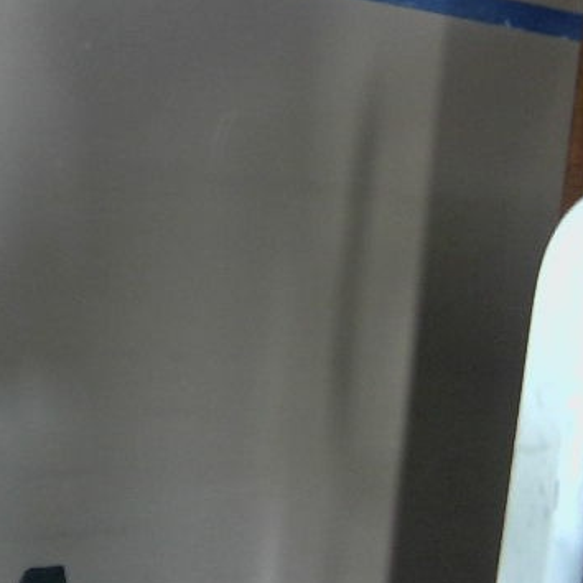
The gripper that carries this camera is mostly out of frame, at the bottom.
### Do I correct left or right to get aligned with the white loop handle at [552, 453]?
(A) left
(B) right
B

